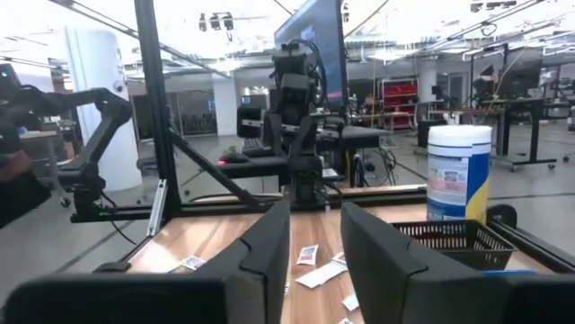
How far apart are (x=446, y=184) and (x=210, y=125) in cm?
433.9

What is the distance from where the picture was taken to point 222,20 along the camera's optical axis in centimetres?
455.0

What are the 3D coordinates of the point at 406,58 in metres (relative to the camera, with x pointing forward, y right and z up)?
(4.814, 1.927, 1.735)

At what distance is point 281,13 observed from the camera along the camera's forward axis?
464.0 cm

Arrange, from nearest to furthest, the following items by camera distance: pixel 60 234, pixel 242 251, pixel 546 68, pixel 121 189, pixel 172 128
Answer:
1. pixel 242 251
2. pixel 172 128
3. pixel 60 234
4. pixel 121 189
5. pixel 546 68

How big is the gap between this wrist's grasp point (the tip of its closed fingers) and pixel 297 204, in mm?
658

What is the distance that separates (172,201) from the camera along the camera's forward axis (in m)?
0.764

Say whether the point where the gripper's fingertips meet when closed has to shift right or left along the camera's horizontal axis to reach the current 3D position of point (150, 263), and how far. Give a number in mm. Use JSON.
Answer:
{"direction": "left", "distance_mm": 271}

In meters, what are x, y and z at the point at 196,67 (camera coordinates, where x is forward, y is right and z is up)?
(4.580, -1.481, 1.507)

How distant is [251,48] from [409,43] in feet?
8.459

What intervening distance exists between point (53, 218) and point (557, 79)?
22.474 feet

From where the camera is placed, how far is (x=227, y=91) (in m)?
4.547

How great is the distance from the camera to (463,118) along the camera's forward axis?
4.401 meters

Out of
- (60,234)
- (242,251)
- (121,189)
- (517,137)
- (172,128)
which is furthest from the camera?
(517,137)

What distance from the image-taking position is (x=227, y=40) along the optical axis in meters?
4.630

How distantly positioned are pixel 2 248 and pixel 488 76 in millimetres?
5986

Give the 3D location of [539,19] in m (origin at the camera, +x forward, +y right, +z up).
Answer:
(4.402, 3.788, 2.179)

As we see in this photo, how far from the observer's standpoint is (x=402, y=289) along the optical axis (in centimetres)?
6.1

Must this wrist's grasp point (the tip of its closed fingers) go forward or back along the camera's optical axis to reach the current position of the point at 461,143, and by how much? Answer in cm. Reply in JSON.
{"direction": "forward", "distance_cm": 41.6}

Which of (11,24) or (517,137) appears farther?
(517,137)

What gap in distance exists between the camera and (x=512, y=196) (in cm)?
304.5

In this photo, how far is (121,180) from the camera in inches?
143.76

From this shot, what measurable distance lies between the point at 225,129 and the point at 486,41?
442.7 cm

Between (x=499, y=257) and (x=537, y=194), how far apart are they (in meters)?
3.476

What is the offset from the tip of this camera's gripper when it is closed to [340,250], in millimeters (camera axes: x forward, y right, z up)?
(442, 84, -147)

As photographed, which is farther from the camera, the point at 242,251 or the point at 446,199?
the point at 446,199

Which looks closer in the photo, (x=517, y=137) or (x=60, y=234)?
(x=60, y=234)
